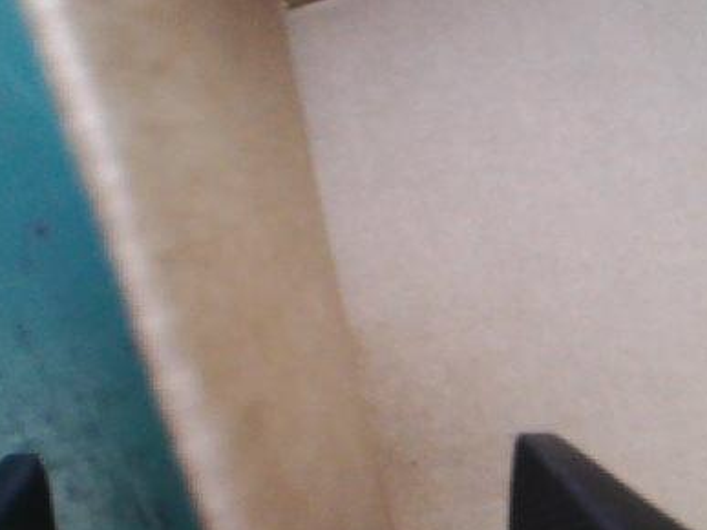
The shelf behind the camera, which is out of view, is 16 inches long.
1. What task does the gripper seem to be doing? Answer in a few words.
Perhaps reaching into an open box
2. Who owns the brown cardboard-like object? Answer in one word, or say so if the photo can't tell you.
Unknown
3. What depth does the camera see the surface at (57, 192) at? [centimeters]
15.1
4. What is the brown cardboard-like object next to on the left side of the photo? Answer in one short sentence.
It is next to a blue-green surface with dark specks.
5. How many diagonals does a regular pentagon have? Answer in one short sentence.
A regular pentagon has five diagonals.
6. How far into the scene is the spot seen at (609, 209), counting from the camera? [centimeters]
15.4
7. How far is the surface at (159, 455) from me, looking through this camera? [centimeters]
15.7
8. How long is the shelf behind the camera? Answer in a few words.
16 inches long
